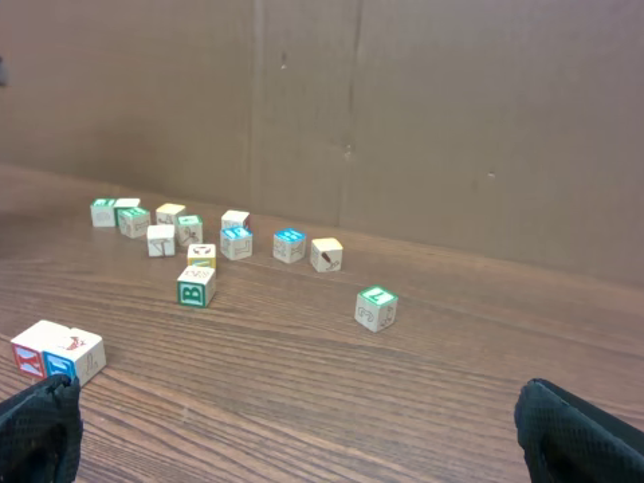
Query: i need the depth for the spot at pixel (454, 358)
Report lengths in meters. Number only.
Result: 0.402
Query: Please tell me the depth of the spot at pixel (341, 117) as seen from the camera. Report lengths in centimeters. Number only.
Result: 59.6
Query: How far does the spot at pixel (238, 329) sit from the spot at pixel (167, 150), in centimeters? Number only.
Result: 41.9
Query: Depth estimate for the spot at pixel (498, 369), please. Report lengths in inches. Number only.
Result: 15.5
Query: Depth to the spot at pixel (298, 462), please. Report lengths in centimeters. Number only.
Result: 29.1
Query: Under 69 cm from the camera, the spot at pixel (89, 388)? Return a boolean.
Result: True
